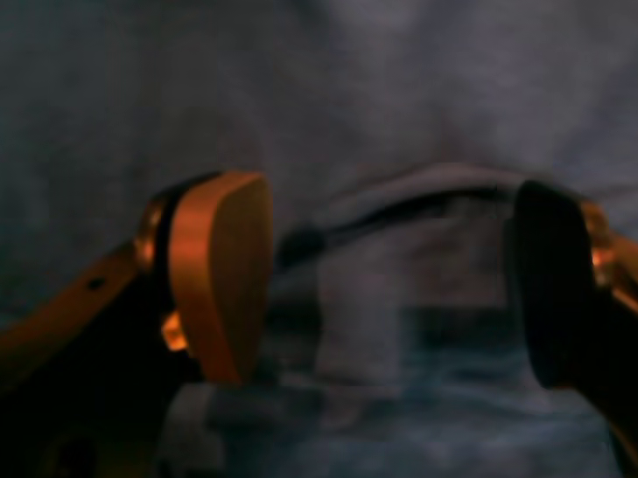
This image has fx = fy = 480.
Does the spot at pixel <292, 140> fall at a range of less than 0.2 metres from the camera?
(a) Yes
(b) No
a
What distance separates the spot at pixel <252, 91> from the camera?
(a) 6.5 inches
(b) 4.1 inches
a
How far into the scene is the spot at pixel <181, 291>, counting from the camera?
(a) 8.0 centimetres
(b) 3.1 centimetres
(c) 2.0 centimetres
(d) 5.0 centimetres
a
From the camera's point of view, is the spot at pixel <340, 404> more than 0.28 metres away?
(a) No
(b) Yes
a
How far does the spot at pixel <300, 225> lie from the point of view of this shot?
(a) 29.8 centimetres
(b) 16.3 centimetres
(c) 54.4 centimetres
b
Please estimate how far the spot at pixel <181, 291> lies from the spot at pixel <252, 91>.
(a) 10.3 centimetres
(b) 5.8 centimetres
a
